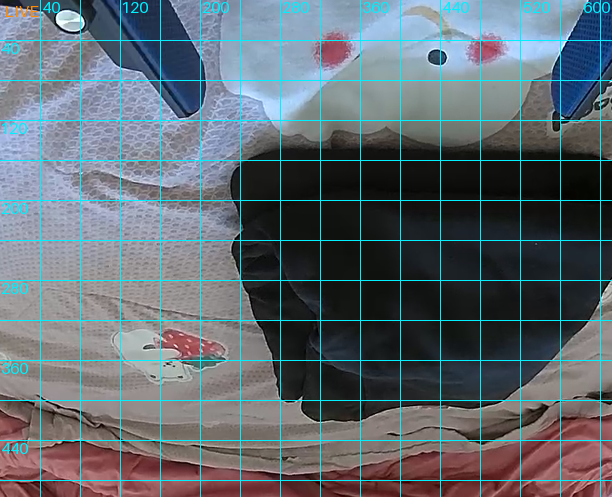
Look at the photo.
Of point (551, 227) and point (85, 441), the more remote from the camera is point (85, 441).
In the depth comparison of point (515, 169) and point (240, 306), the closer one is point (515, 169).
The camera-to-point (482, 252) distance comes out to 0.186 m.
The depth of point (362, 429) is 0.510 m.
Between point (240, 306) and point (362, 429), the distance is 0.311 m.
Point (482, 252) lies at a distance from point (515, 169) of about 0.042 m.
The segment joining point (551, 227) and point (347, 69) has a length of 0.112 m.
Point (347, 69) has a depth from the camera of 0.154 m.
